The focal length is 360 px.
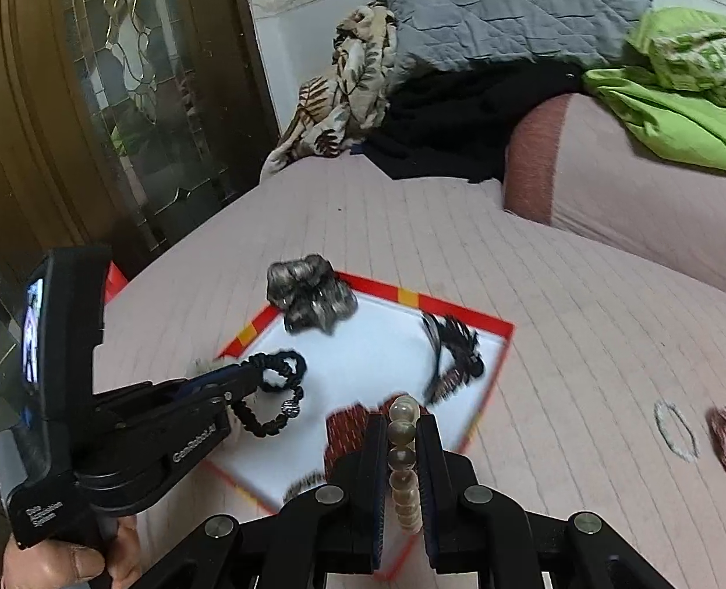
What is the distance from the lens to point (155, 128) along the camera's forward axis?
2.772 feet

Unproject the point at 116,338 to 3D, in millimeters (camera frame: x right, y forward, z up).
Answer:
(-417, 494, -61)

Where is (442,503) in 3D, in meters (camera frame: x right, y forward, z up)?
(0.018, 0.072, -0.049)

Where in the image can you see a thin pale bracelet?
(676, 431)

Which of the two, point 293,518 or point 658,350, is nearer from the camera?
point 293,518

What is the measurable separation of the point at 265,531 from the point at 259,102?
128.8cm

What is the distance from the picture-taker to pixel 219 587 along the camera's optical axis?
0.046 metres

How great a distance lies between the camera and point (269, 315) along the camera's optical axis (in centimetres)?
41.7

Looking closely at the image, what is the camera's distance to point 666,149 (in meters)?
0.347

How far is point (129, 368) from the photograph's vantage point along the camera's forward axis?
427mm

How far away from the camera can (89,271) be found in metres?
0.107

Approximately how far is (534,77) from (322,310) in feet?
1.861

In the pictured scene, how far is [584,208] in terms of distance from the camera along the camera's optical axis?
487 millimetres

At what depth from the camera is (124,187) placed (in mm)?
838

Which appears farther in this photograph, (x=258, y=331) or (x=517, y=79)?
(x=517, y=79)

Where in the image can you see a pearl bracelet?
[403,466]

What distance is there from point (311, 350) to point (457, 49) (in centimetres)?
63.9

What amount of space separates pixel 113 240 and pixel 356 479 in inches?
43.03

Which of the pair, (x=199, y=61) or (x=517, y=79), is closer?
(x=517, y=79)
